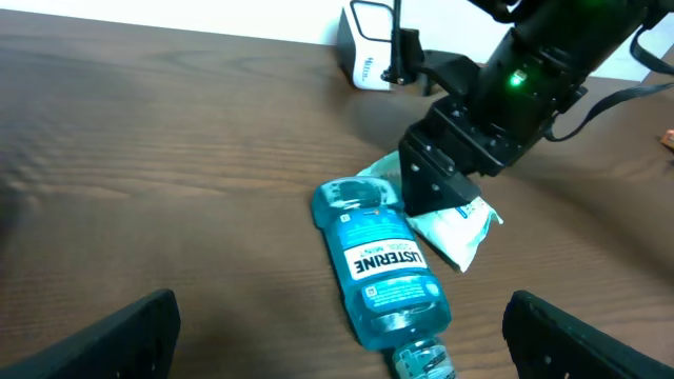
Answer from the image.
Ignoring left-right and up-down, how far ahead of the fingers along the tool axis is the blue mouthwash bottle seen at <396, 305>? It's 87 mm.
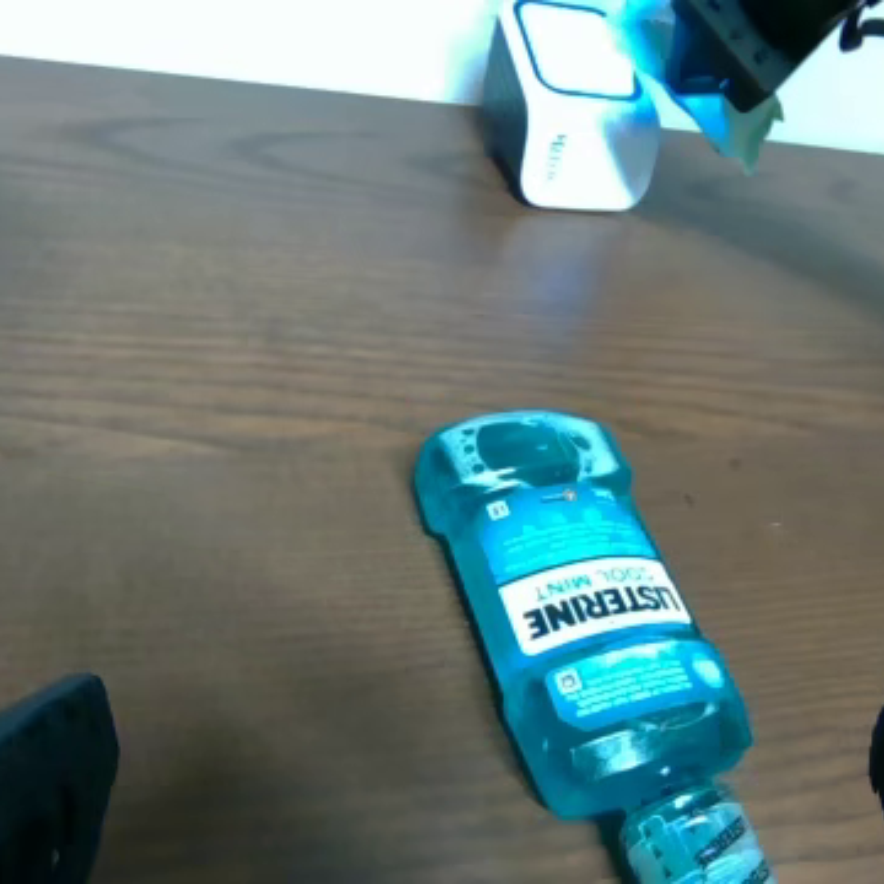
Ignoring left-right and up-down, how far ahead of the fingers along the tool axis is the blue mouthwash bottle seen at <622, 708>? It's 88 mm.
